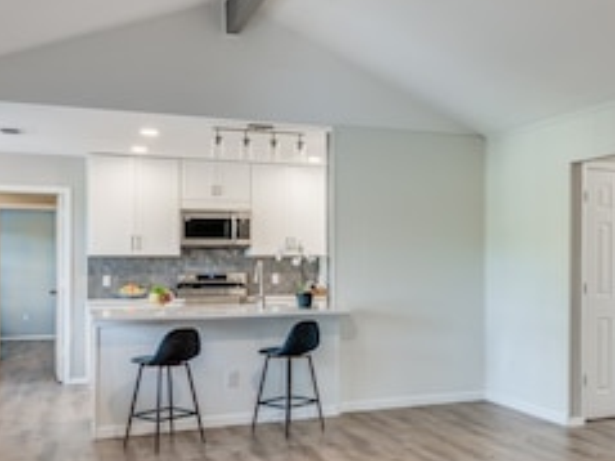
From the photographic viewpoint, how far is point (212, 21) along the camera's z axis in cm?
629

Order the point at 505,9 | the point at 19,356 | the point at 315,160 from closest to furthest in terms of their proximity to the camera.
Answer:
the point at 505,9, the point at 315,160, the point at 19,356

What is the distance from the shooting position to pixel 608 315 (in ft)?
19.4

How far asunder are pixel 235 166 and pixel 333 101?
220 cm

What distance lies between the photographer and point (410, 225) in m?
6.83

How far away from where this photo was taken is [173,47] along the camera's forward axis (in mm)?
6203

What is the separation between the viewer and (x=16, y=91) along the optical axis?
19.5 feet

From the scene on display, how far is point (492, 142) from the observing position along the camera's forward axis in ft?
23.0

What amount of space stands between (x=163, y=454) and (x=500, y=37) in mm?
3675

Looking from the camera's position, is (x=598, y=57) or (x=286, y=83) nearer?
(x=598, y=57)

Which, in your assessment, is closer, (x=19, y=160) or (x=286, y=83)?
(x=286, y=83)

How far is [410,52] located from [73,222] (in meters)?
4.59

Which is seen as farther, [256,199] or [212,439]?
[256,199]

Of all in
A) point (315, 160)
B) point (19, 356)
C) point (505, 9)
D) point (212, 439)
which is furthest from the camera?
point (19, 356)

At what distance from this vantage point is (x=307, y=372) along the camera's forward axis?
21.2ft

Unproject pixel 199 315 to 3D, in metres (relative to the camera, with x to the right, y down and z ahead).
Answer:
(-0.80, 0.68, 6.13)

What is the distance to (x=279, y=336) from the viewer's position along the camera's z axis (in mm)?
6468

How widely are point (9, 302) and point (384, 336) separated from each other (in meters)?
6.48

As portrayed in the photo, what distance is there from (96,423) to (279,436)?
1.34m

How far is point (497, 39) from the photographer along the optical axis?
522 cm

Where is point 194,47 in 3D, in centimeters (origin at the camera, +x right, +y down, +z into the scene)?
(-82, -139, 625)

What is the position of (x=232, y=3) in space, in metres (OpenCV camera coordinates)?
(-0.51, -1.68, 6.03)

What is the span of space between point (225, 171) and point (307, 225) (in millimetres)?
1055
